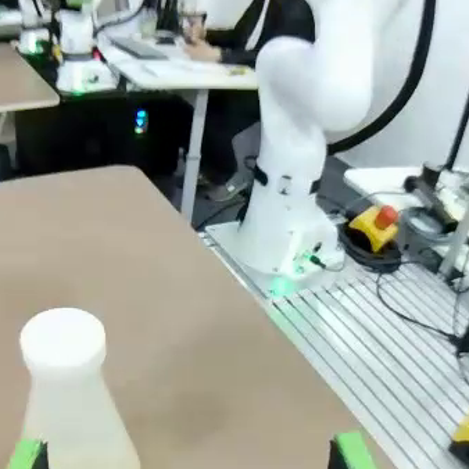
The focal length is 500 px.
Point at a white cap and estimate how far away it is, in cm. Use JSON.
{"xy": [61, 340], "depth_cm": 29.3}
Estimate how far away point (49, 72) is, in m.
1.835
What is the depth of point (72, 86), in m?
1.637
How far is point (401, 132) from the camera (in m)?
2.803
